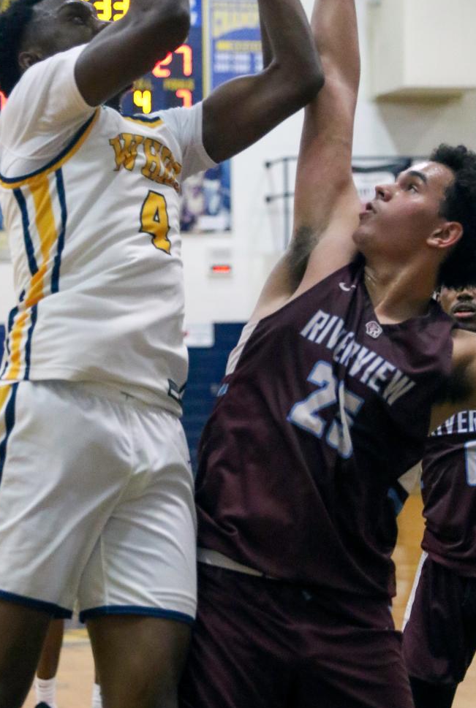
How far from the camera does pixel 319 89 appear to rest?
2918 millimetres

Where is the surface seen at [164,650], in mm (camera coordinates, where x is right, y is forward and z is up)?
(-132, 2493, -529)

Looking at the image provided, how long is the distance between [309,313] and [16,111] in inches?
27.1

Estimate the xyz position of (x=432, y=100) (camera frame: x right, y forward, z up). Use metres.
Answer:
(1.91, 13.59, 2.50)

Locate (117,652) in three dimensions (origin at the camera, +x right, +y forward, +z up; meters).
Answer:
(-0.21, 2.49, -0.53)

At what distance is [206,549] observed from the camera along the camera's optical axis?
2668mm

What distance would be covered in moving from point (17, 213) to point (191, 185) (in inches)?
411

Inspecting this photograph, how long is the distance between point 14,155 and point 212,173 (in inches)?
415

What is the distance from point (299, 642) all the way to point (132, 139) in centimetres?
101

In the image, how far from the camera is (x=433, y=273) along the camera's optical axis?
112 inches

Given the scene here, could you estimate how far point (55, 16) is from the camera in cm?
288

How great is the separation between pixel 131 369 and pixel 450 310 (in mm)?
1674

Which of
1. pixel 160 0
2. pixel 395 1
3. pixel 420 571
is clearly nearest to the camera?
pixel 160 0

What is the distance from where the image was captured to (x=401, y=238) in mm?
2818

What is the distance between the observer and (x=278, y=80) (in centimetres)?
286

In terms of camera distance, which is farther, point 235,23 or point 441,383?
point 235,23

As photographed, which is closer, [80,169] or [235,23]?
[80,169]

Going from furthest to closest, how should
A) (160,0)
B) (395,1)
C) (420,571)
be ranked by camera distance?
(395,1), (420,571), (160,0)

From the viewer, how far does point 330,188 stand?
116 inches

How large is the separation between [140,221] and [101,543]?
61 cm

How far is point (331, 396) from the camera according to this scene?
2.64 m

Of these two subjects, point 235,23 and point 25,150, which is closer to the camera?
point 25,150

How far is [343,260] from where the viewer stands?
2.85 metres
